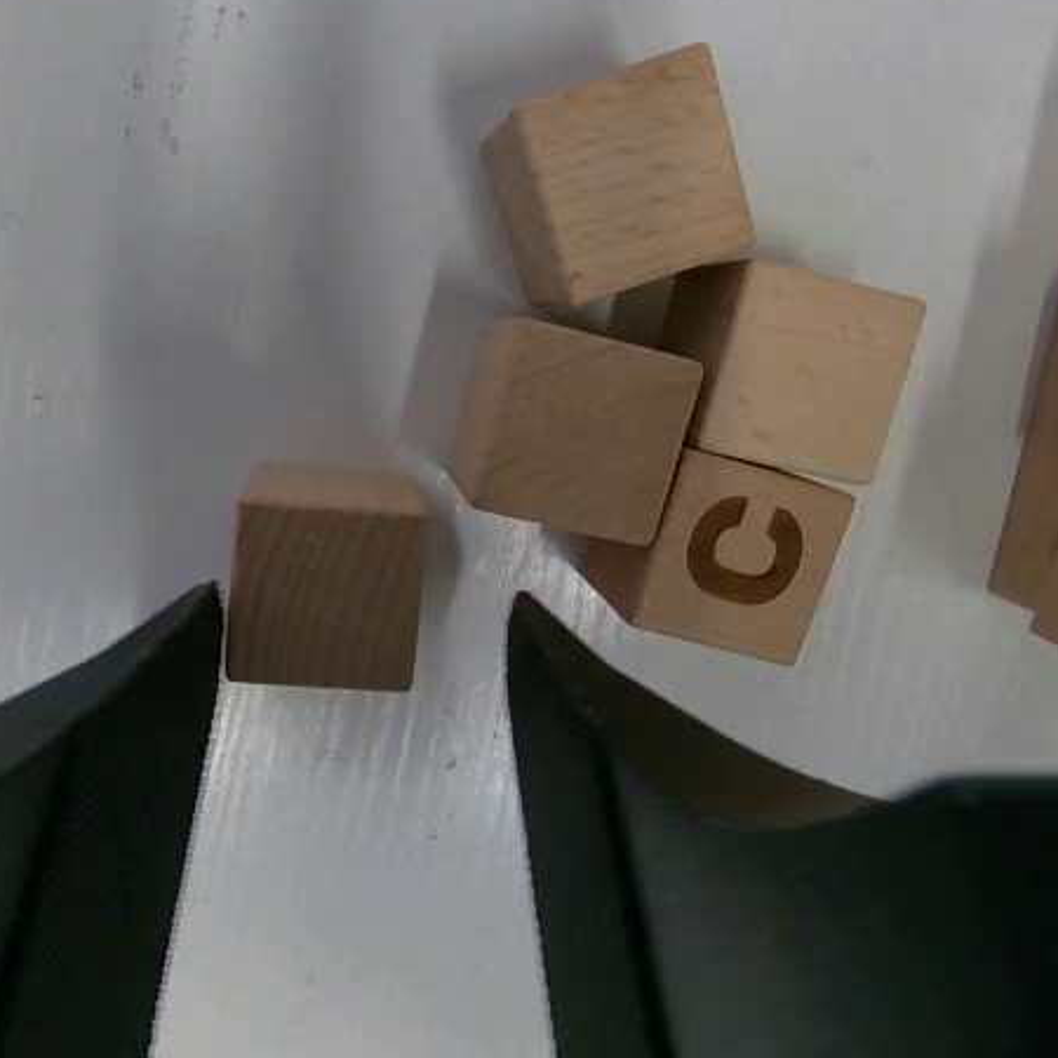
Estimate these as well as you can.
**In this photo, with respect to the plain top cube @ (805, 351), does the plain light-tan wooden cube @ (574, 422) appear left or right?**
left

**Is the plain light-tan wooden cube @ (574, 422) narrow enough to go between the gripper's fingers at their full opening of 0.055 m? (yes/no)**
yes

**Does the plain top cube @ (805, 351) measure narrower than 0.08 m? (yes/no)**
yes

